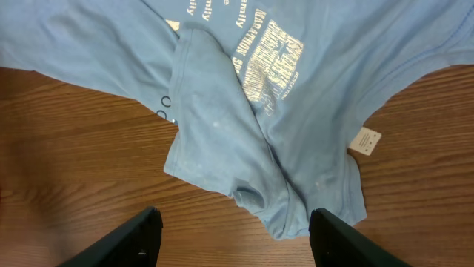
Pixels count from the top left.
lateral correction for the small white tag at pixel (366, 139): right
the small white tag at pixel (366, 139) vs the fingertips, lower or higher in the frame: higher
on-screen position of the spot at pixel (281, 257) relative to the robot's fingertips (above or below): below
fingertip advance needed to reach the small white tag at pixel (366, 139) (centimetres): 15.7
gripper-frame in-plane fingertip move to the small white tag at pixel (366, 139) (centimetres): 13.9 to the right, 4.1 down
